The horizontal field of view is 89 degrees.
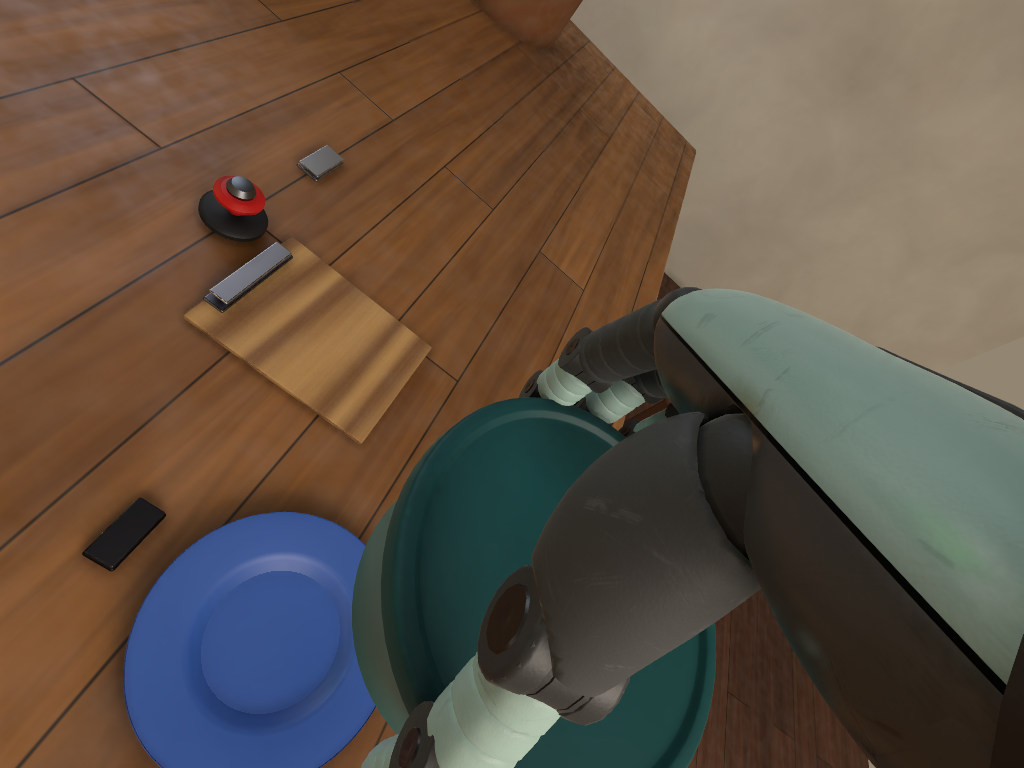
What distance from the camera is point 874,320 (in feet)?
9.777

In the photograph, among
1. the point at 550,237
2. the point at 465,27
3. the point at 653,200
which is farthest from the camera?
the point at 653,200

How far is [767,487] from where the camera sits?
6.4 centimetres

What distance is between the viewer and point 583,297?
87.1 cm

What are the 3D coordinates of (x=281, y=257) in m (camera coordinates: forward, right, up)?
(0.550, -0.243, 0.134)

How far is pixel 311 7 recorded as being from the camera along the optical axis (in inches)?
31.86

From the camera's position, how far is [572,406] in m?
0.179

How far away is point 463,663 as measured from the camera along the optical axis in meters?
0.122

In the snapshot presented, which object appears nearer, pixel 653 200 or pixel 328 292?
pixel 328 292

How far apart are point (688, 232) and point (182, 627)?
310.7 cm

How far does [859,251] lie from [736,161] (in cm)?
82.4

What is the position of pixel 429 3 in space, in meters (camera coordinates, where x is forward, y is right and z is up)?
(1.037, -0.164, 0.759)

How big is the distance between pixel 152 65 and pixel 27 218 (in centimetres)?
26.3

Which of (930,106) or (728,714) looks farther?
(930,106)

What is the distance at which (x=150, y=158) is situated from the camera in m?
0.535

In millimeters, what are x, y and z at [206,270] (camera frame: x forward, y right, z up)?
(514, -302, 112)

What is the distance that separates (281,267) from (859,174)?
2.917 meters

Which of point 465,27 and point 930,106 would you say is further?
point 930,106

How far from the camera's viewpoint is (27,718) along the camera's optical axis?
317mm

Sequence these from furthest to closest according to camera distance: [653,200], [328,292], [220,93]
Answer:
1. [653,200]
2. [220,93]
3. [328,292]

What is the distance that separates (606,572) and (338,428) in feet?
1.560

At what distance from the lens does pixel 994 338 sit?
9.267 ft

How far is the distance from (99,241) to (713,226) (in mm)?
2994
